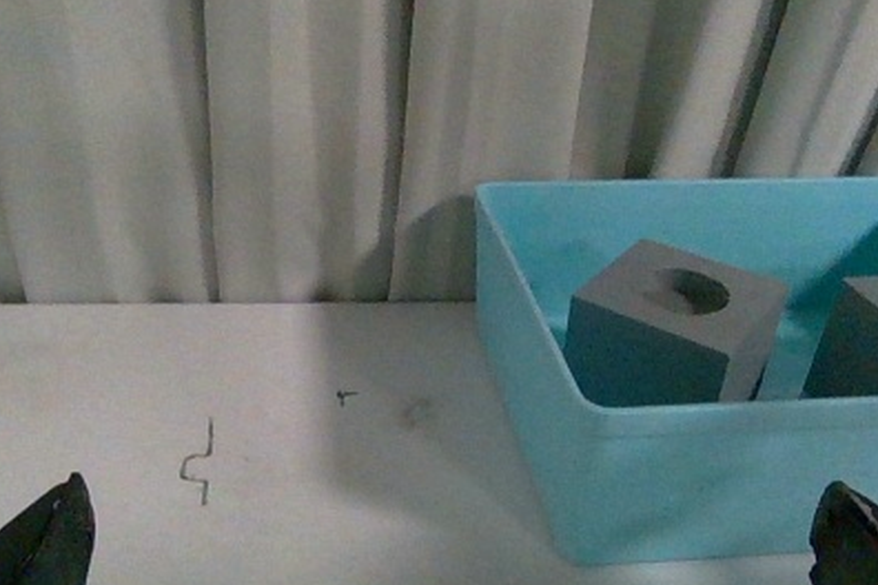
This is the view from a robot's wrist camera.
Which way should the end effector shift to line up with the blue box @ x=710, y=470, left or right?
right
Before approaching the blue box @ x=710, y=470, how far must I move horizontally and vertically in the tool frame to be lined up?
14.9 centimeters right; 18.9 centimeters down
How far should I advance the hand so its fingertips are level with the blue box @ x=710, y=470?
approx. 22.4 centimeters
